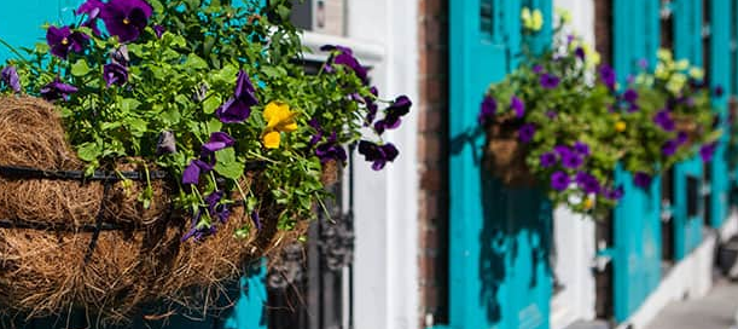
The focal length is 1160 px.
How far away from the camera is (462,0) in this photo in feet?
11.7

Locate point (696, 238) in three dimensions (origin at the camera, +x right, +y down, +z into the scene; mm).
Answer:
(2381, 541, 8486)

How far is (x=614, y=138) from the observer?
12.9ft

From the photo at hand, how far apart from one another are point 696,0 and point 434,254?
16.6 ft

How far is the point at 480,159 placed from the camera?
3.78m

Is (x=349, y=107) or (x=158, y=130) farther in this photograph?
(x=349, y=107)

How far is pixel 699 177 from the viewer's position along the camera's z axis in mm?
8673

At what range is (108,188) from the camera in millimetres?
1709

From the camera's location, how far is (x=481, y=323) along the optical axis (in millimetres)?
3849

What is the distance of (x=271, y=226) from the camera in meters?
2.09

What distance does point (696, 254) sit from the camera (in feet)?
28.2

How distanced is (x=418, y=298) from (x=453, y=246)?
22 cm

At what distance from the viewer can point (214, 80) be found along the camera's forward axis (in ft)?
6.06

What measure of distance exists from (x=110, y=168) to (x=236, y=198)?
0.24 meters

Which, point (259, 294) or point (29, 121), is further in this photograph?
point (259, 294)

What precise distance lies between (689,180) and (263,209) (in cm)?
693

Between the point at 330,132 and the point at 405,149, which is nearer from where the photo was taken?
the point at 330,132

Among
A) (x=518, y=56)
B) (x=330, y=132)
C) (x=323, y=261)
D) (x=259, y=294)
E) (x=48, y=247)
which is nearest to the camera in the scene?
(x=48, y=247)

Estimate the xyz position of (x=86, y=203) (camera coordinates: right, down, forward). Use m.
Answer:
(-0.41, 0.06, 1.69)

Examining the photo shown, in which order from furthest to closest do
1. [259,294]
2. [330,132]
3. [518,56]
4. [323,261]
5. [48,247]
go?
[518,56], [323,261], [259,294], [330,132], [48,247]

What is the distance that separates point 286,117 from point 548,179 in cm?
207

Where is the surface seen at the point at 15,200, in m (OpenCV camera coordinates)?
(-0.51, 0.05, 1.67)

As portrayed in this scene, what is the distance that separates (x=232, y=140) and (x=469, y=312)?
2046mm
